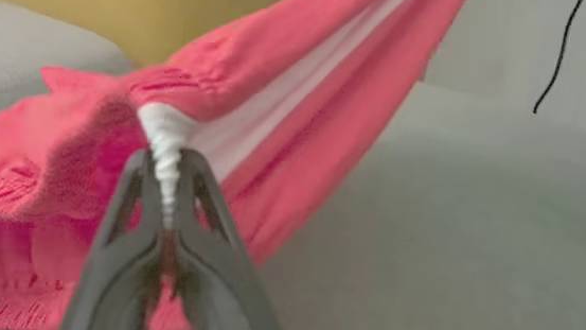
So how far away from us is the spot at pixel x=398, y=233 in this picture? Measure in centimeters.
31.8
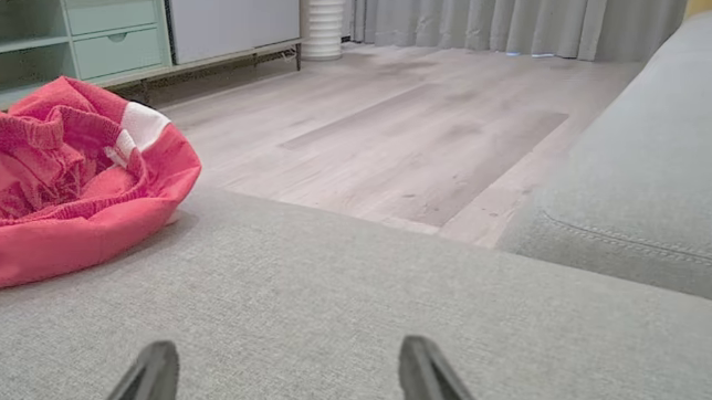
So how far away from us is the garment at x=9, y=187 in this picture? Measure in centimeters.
35.0
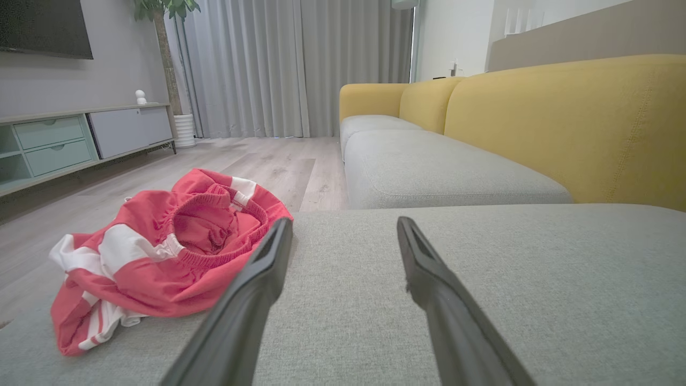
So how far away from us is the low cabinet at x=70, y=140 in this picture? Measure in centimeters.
155.8
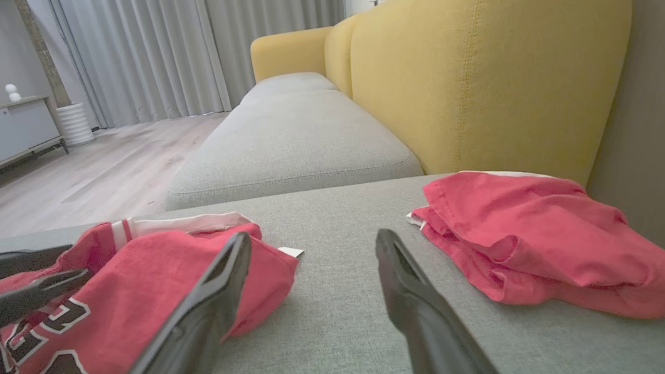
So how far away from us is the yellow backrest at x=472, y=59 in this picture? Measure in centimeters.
54.4
